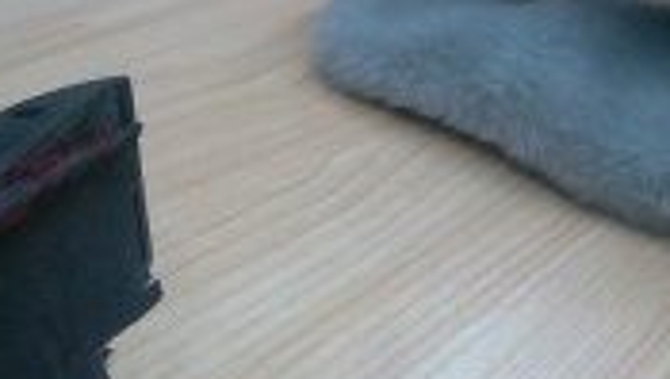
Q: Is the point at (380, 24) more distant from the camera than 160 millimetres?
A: yes
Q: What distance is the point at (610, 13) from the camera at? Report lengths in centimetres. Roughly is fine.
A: 24 centimetres
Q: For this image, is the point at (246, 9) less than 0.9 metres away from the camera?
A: yes
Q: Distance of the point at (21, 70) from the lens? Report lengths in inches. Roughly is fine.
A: 13 inches
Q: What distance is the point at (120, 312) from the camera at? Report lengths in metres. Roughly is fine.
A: 0.09 metres
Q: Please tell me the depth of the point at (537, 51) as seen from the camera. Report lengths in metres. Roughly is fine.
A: 0.23 metres
